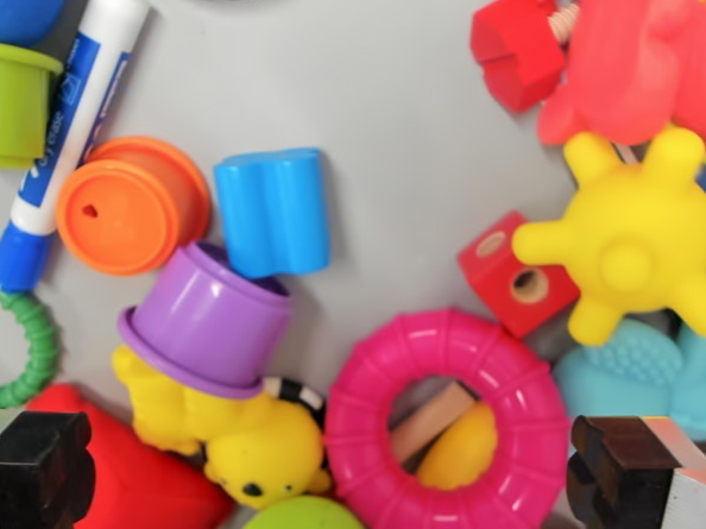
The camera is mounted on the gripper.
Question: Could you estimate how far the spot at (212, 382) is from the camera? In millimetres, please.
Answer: Depth: 207 mm.

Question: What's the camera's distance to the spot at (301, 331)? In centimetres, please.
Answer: About 25.8 cm from the camera.

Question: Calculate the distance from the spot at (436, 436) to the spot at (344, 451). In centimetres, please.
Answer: I'd say 5.3 cm.

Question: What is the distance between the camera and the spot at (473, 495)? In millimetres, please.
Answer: Depth: 224 mm.

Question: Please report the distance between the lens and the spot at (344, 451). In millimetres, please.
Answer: Somewhere near 237 mm.

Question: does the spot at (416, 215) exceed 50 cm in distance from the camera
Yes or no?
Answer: no

